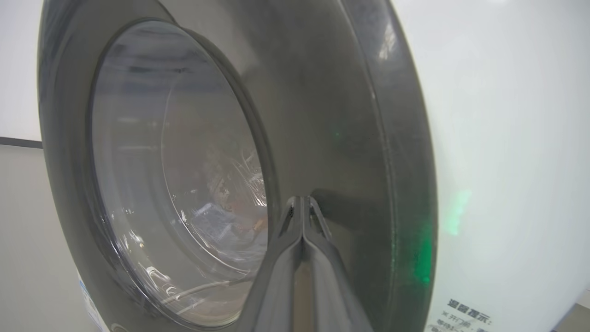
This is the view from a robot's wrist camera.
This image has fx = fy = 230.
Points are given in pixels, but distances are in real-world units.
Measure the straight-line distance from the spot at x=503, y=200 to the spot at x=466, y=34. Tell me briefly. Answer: About 0.065 metres, straight-line.
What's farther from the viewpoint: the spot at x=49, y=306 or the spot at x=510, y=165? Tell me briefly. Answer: That's the spot at x=49, y=306.
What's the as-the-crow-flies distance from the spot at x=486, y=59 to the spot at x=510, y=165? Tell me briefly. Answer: It's about 0.040 metres.
